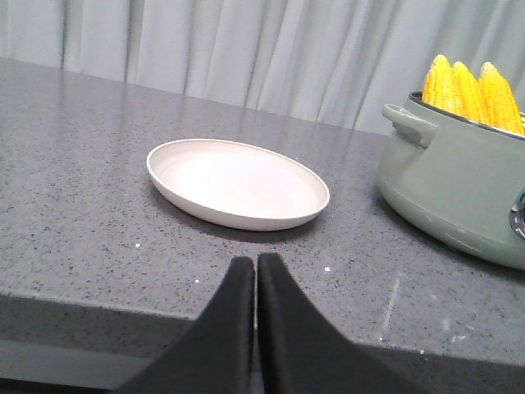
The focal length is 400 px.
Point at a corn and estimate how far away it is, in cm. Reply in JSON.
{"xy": [504, 115], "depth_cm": 50.3}
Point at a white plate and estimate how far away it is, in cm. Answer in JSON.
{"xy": [235, 185], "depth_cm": 45.7}
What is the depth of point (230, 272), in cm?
10.3
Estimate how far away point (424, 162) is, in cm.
42.1
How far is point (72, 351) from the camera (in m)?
0.28
